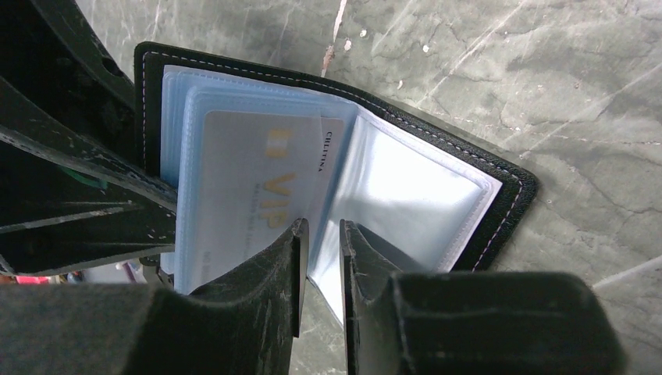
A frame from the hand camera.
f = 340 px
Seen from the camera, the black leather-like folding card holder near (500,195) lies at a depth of 10.3 centimetres.
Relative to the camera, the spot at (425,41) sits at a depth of 11.7 centimetres.
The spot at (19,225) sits 11.9 centimetres from the camera.
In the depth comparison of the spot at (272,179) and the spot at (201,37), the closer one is the spot at (272,179).
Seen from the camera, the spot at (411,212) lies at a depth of 12.8 centimetres.
